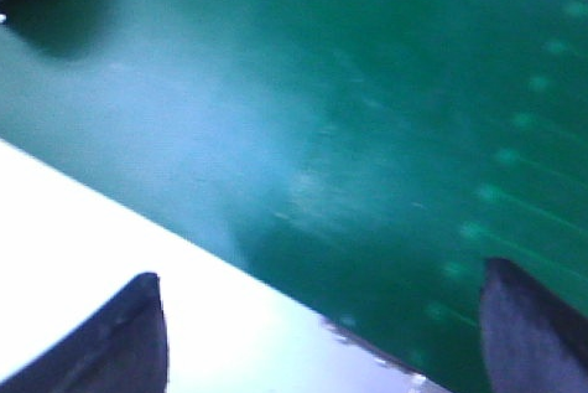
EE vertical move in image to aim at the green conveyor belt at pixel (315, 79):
Up.
